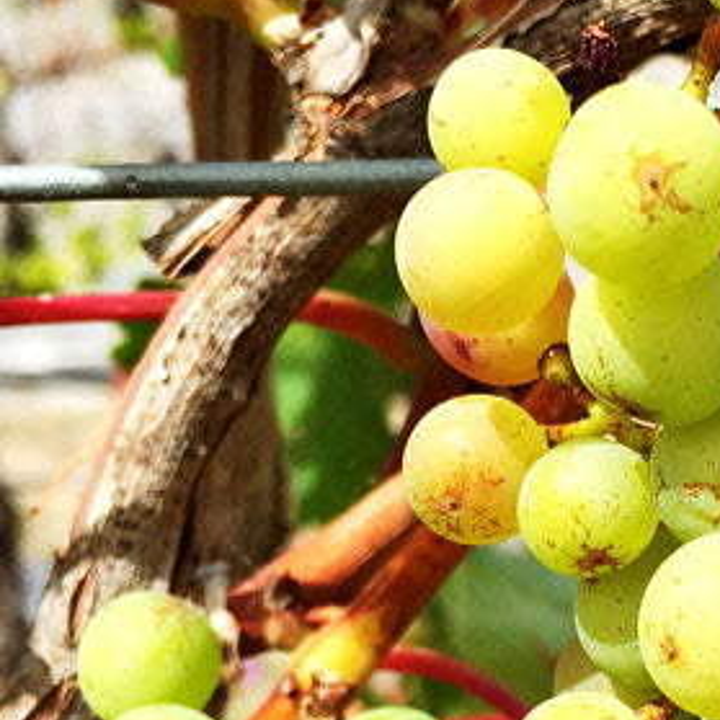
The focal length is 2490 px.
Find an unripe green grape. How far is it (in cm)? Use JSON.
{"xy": [643, 187], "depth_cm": 16.2}
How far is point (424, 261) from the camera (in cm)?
17.4
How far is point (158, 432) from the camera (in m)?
0.229
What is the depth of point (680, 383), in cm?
17.1
